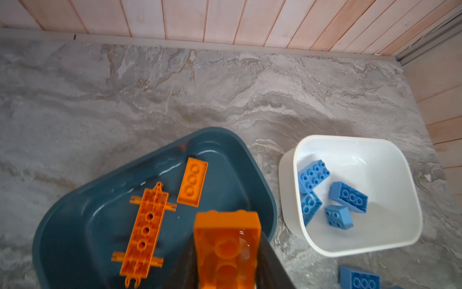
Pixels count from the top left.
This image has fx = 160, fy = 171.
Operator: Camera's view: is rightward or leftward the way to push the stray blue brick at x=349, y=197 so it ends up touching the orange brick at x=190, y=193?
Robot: leftward
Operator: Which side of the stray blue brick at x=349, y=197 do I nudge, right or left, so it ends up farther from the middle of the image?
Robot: left
